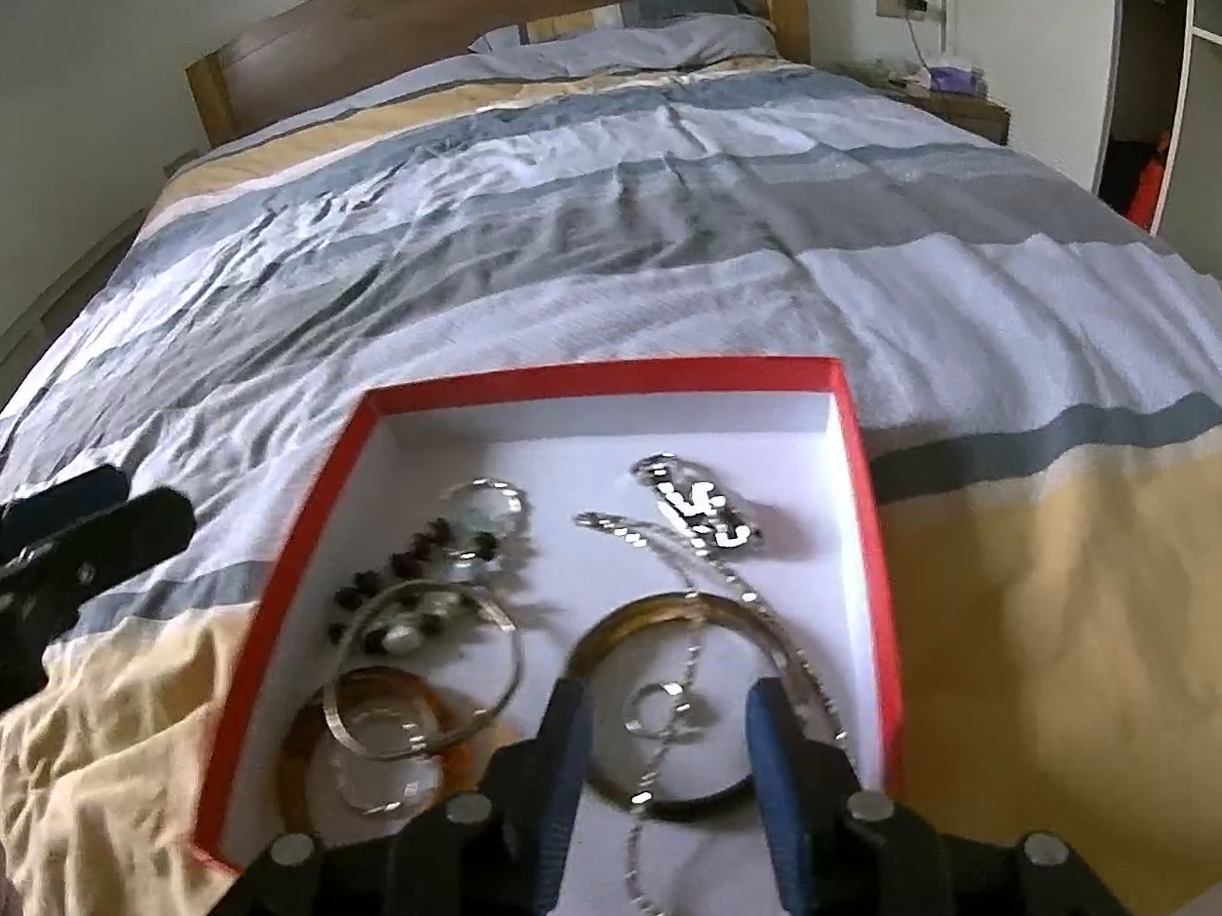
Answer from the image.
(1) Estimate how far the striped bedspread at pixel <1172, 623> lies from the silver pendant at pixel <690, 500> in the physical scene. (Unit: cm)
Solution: Roughly 19.1 cm in a straight line.
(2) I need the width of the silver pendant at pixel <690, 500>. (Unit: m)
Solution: 0.023 m
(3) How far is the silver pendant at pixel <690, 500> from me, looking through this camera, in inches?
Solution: Depth: 8.8 in.
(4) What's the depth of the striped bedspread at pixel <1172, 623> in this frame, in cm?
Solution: Depth: 15.7 cm.
